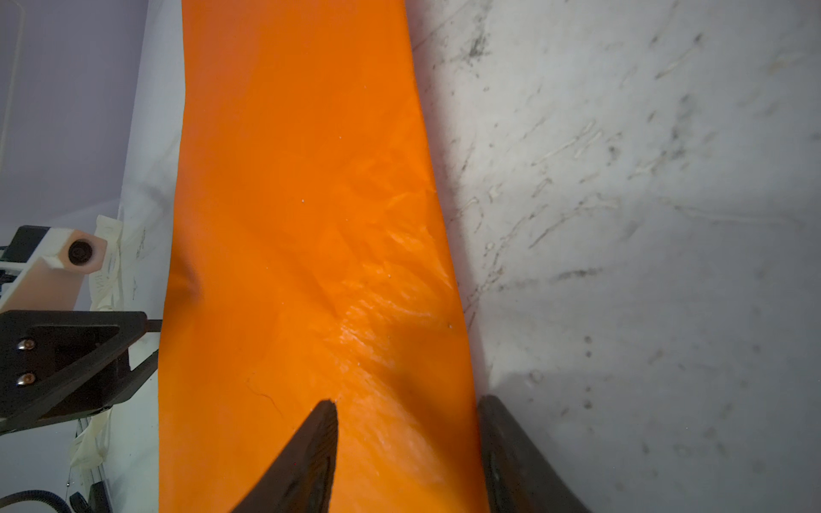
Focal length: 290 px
Is the gripper's aim off the orange wrapping paper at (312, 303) by no more than 0.8 inches?
(A) No (B) Yes
Answer: A
Would moving the gripper 3.1 inches in its pointing direction leave it still before the orange wrapping paper?
(A) Yes (B) No
Answer: B
